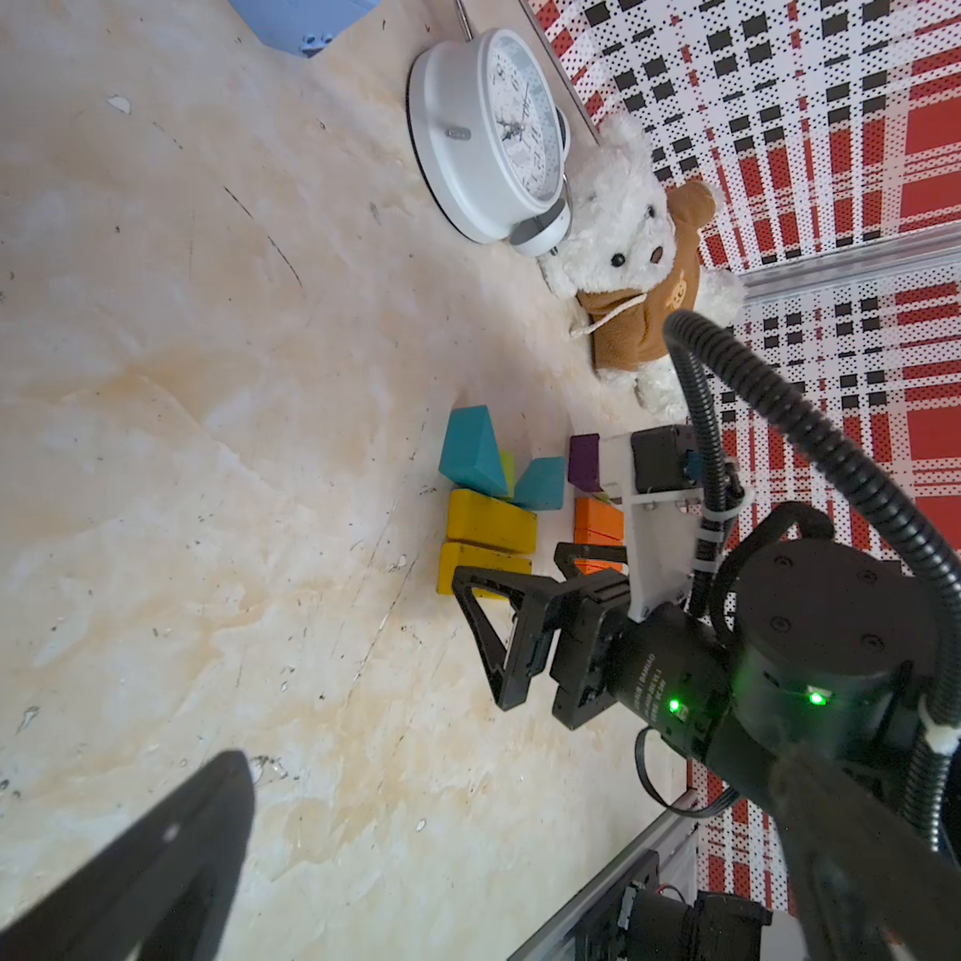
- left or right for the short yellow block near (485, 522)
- That's left.
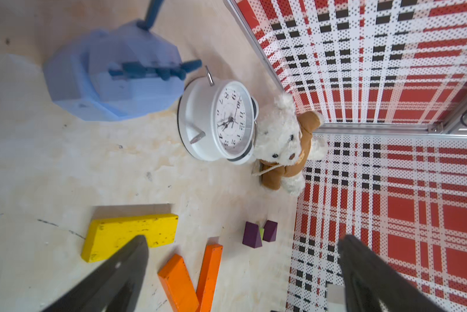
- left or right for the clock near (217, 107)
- That's left.
